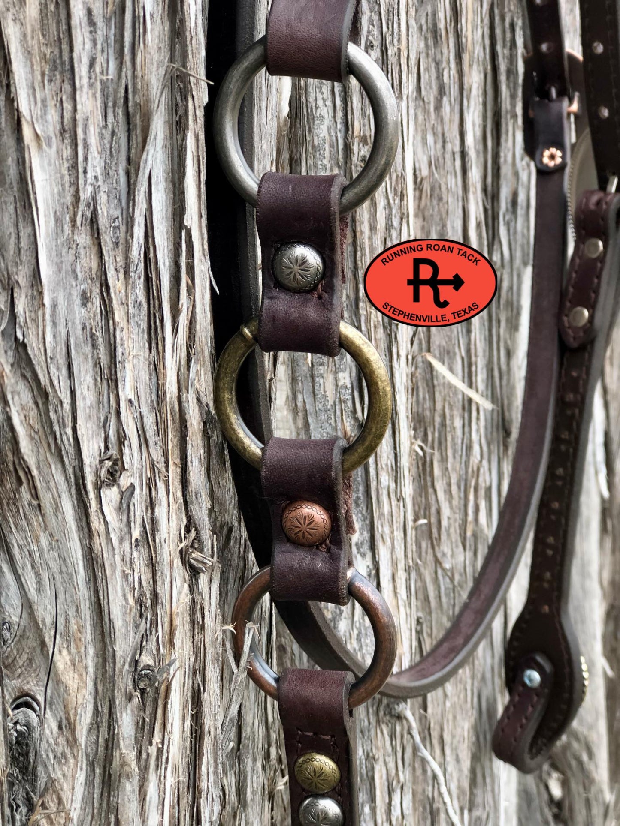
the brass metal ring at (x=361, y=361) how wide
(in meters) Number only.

0.042

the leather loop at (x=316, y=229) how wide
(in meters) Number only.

0.018

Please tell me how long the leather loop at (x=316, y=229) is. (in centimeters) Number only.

4.0

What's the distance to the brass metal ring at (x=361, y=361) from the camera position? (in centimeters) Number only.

30.2

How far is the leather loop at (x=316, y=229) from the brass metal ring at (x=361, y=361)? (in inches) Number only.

1.3

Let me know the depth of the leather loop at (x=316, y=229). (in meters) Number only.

0.294

